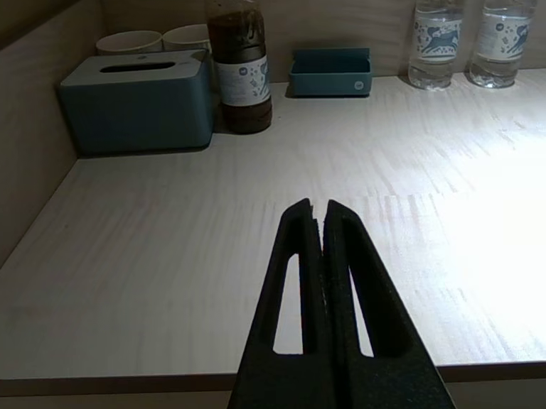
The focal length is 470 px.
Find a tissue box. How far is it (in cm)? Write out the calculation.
Position in the image: (135, 95)
Endpoints: (62, 108), (210, 98)
Size in pixels = sqrt((210 - 62)**2 + (108 - 98)**2) = 148 px
Physical size ~ 16.6 cm
Distance from the camera = focal length * physical size / size in pixels = 470 * 16.6 / 148 = 52.7 cm
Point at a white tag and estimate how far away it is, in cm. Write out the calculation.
Position in the image: (242, 77)
Endpoints: (220, 85), (268, 79)
Size in pixels = sqrt((268 - 220)**2 + (85 - 79)**2) = 48 px
Physical size ~ 5.7 cm
Distance from the camera = focal length * physical size / size in pixels = 470 * 5.7 / 48 = 55.8 cm
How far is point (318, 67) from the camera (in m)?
0.668
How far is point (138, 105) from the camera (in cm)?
51.8
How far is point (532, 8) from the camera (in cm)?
60.0
